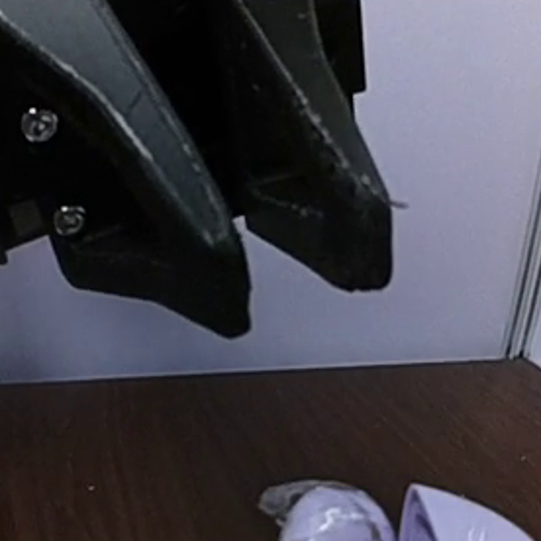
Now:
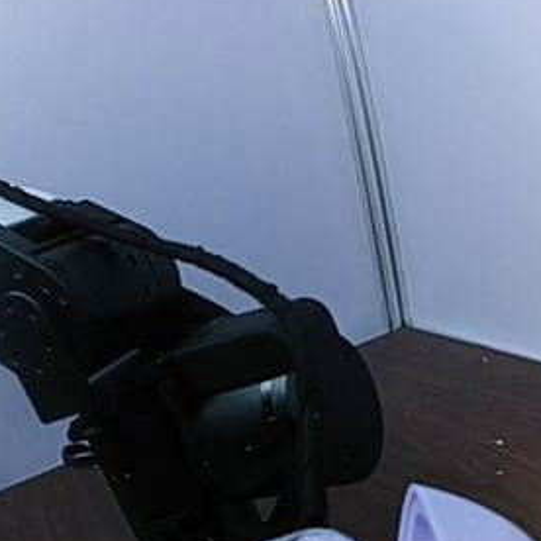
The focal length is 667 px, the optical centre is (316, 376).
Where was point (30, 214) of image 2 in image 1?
moved
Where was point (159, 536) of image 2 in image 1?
moved
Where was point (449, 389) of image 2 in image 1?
out of view
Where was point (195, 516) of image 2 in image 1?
out of view
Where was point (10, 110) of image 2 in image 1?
out of view
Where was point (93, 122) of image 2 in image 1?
hidden
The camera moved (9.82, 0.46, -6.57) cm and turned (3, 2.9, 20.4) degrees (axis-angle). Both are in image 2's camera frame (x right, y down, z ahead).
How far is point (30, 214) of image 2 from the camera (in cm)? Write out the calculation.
Match in image 1: it moved, so can't triangulate
Estimated depth ≈ 26.4 cm
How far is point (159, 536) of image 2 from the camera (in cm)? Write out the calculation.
Match in image 1: it moved, so can't triangulate
Estimated depth ≈ 27.4 cm
